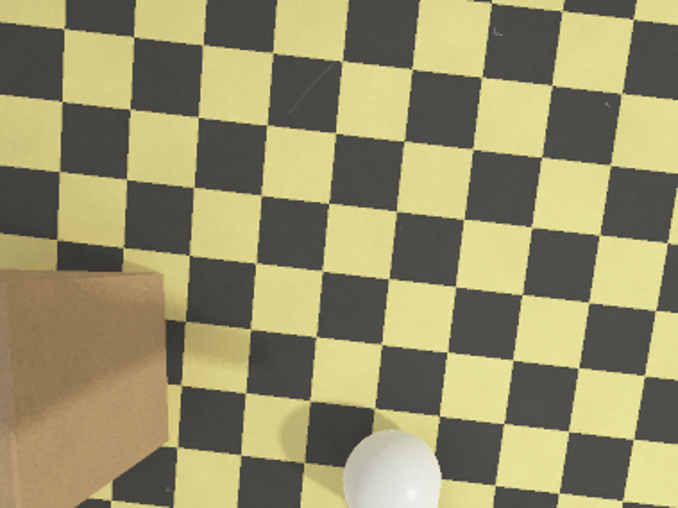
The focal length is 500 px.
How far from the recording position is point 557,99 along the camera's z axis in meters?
0.190

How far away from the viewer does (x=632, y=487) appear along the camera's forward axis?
0.181 metres

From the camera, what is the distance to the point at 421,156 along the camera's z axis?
0.199 metres

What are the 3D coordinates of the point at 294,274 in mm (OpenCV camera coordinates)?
(-16, 10, 207)

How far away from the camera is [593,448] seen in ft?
0.605

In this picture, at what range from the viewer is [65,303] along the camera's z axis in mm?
161

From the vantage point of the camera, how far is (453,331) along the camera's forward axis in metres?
0.195

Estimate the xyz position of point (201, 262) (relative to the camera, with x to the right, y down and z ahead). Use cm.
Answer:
(-5.3, 0.5, 21.4)

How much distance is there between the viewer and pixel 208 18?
0.703ft

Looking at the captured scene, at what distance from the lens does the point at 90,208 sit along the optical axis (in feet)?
0.729
